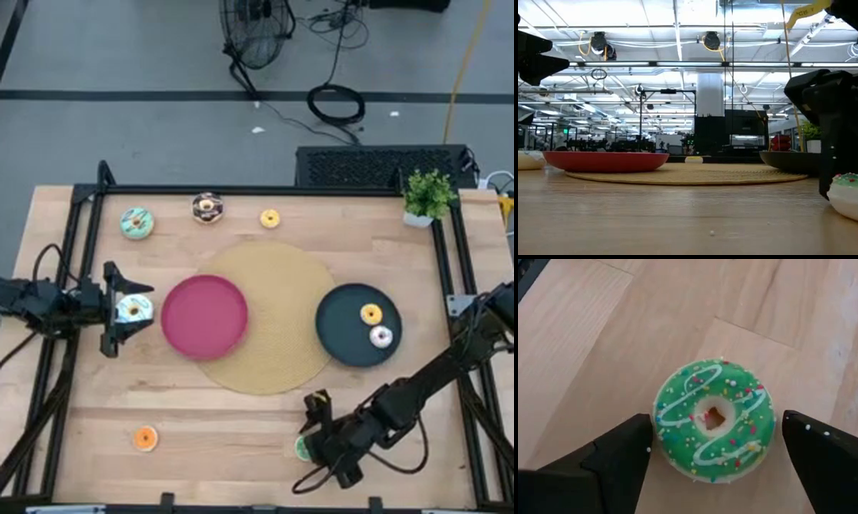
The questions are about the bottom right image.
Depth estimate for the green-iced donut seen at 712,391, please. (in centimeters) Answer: I'd say 9.2 centimeters.
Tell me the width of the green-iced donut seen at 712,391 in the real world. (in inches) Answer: That'd be about 1.7 inches.
